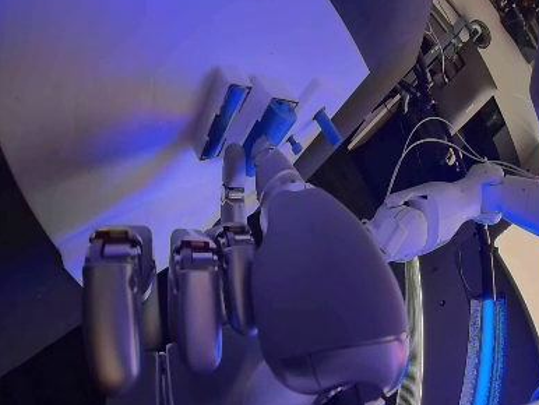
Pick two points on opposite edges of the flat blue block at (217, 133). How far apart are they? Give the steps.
Physical size ≈ 5.2 cm
Edge pixels: (204, 160), (241, 85)
Apparent size = √((241 - 204)² + (160 - 85)²) = 84 px
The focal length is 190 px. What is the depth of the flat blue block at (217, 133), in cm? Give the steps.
Depth = focal length · physical size / apparent size = 190 · 5.2 / 84 = 11.8 cm
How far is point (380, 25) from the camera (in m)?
0.15
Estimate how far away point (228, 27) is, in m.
0.08
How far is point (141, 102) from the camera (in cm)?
7.6
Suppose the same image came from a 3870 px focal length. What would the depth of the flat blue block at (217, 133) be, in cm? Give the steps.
Depth = focal length · physical size / apparent size = 3870 · 5.2 / 84 = 239.6 cm
